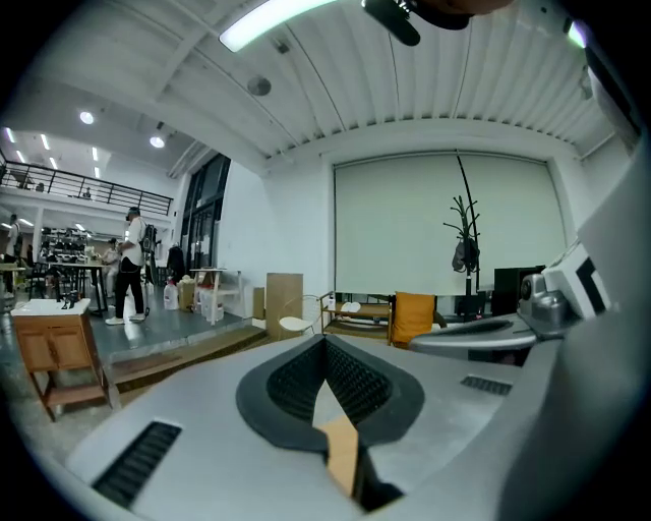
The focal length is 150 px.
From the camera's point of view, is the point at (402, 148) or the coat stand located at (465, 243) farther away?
point at (402, 148)
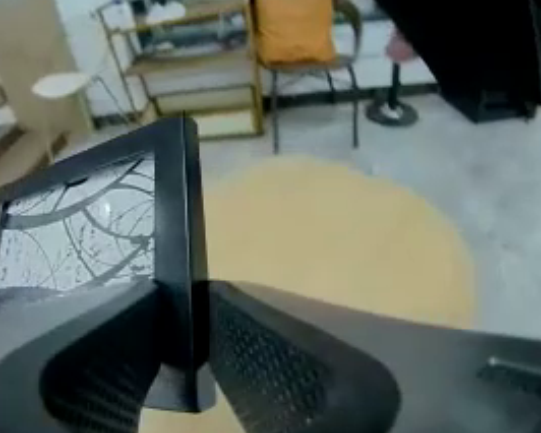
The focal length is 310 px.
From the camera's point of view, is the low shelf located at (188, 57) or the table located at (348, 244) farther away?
low shelf
